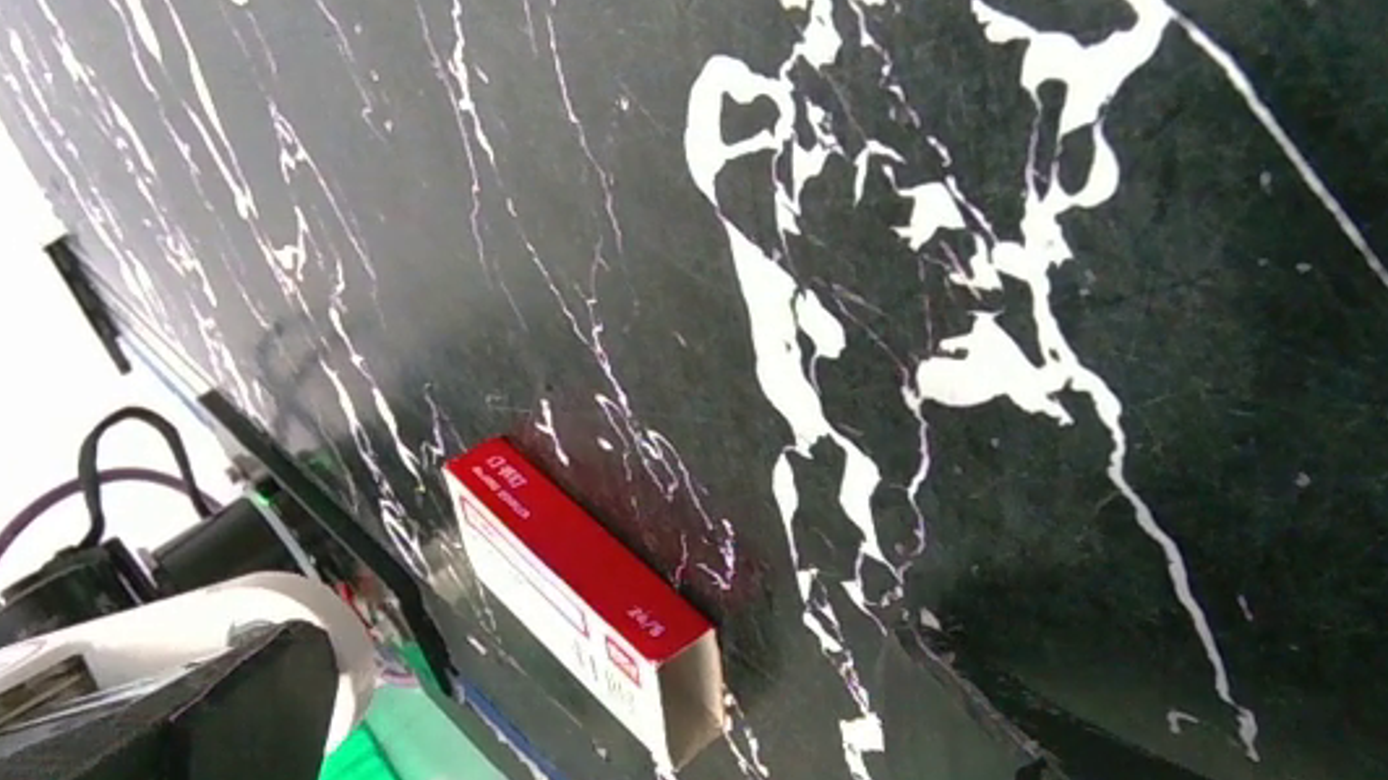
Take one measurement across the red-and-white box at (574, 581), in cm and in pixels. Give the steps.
True size ~ 7.7 cm
Edges: (456, 460), (722, 733)
Size in pixels = sqrt((722 - 456)**2 + (733 - 460)**2) = 381 px
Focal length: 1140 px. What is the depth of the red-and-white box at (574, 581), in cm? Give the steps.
Distance = focal length * true size / size in pixels = 1140 * 7.7 / 381 = 23.0 cm
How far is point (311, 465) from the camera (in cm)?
43.1
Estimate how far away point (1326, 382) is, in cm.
8.5
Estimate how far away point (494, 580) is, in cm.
24.7
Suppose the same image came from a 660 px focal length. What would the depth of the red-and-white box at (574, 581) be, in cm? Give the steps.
Distance = focal length * true size / size in pixels = 660 * 7.7 / 381 = 13.3 cm
